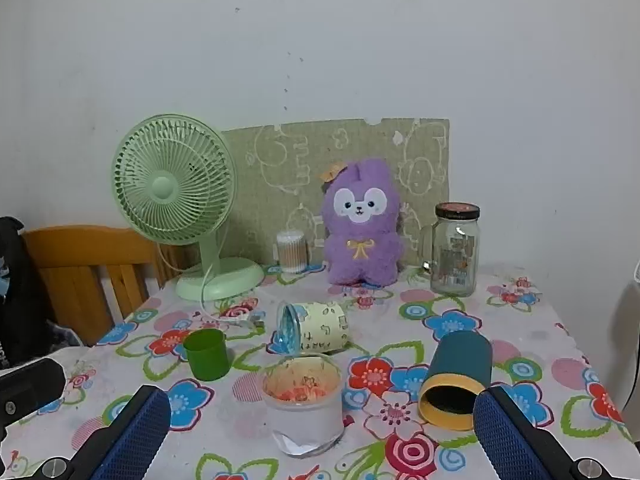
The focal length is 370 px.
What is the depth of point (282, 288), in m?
0.657
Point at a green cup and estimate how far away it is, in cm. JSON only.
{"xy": [206, 354], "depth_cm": 40.4}
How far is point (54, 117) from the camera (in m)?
0.704
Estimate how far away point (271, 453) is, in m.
0.313
